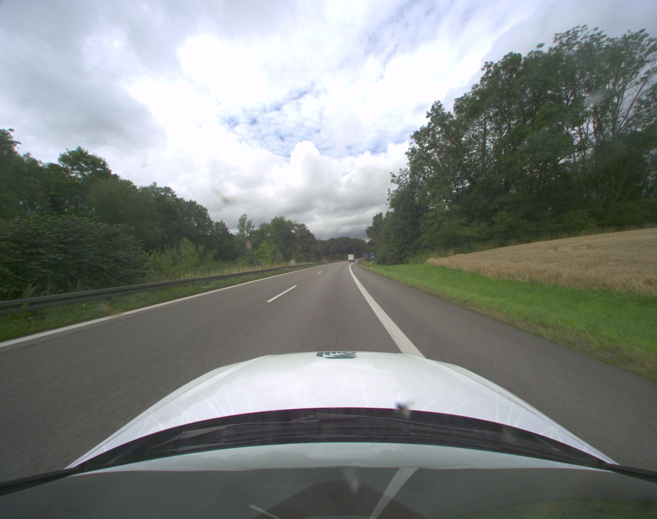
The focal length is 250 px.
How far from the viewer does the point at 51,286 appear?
8.00 m

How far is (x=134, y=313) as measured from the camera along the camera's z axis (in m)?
7.48

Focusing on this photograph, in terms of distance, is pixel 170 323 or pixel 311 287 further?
pixel 311 287

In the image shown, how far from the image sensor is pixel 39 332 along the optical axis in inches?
219

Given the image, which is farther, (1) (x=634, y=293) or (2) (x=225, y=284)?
(2) (x=225, y=284)

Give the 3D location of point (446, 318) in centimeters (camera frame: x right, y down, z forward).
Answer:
(285, 150, 621)

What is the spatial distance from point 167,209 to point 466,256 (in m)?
57.8

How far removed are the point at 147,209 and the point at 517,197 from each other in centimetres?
4286

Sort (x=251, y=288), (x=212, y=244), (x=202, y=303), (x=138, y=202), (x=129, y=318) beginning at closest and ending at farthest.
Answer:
(x=129, y=318), (x=202, y=303), (x=251, y=288), (x=138, y=202), (x=212, y=244)

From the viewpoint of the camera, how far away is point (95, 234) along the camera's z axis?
1108cm

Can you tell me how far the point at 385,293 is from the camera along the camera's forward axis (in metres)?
11.0

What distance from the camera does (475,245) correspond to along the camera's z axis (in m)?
27.3

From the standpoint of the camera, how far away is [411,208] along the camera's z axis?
1430 inches

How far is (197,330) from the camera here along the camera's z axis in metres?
5.58

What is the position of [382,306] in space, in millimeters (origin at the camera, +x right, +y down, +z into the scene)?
(1602, 1533, 7974)

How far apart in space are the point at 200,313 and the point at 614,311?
10.6 meters

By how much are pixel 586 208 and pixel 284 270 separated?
38.5 meters

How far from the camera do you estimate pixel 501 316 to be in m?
6.14

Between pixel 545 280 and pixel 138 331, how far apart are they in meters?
14.1

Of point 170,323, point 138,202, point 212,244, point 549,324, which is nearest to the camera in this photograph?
point 549,324

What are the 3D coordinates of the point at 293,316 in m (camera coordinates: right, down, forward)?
(-1.08, 1.59, 6.81)

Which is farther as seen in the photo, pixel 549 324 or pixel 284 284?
pixel 284 284

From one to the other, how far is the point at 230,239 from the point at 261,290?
64.9 metres
